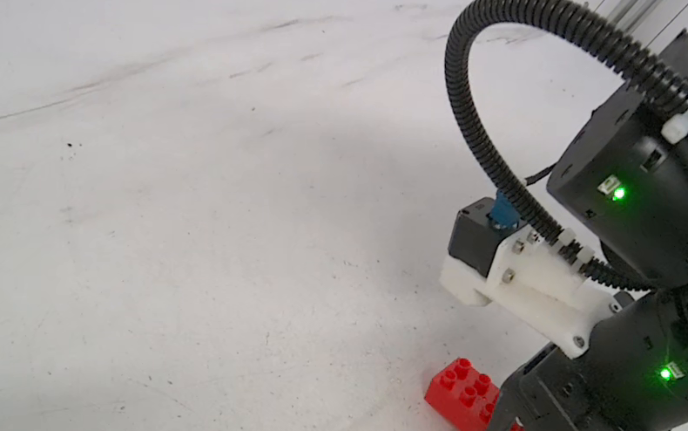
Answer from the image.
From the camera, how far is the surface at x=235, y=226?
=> 37.6 centimetres
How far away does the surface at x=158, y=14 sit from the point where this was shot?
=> 45.3 centimetres
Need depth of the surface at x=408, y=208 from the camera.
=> 46.4 centimetres
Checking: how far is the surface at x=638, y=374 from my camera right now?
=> 25.7 centimetres
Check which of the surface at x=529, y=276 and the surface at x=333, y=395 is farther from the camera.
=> the surface at x=333, y=395
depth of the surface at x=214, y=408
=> 30.1 centimetres
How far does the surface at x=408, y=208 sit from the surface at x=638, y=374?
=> 23.2 centimetres
